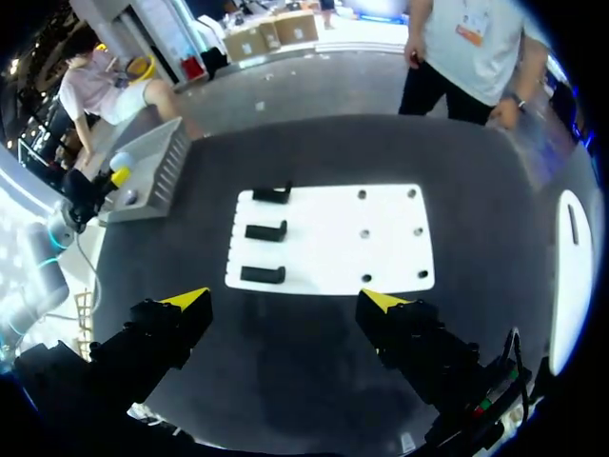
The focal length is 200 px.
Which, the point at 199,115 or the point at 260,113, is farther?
the point at 199,115

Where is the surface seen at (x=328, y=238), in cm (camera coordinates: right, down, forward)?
(4.9, 2.2, 26.9)

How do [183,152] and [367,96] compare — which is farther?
[367,96]

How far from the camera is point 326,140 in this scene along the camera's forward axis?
342 millimetres

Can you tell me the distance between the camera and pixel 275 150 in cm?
35.8

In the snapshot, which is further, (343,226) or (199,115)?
(199,115)

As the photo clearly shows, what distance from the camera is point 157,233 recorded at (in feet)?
1.143

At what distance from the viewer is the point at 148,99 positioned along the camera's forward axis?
665 mm

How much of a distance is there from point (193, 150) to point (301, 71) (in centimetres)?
199.9

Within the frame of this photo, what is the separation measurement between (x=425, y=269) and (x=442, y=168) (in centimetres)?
18.2

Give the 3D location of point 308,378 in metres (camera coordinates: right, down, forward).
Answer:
(0.021, 0.205, 0.205)

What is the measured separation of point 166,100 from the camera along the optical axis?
717 mm

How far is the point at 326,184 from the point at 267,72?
235.9 cm

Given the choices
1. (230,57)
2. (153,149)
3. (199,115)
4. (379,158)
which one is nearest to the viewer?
(379,158)

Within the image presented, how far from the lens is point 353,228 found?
0.873 ft

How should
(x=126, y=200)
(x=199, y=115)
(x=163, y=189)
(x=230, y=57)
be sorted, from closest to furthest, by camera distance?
(x=163, y=189) < (x=126, y=200) < (x=199, y=115) < (x=230, y=57)

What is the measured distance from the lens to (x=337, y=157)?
322 mm

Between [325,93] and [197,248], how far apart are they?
1.724m

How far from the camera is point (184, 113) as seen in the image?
0.858m

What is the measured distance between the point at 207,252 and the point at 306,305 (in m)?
0.177

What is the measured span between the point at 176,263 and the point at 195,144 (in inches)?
11.54

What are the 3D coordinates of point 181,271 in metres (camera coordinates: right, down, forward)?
(-0.192, 0.085, 0.303)

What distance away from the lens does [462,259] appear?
0.692ft
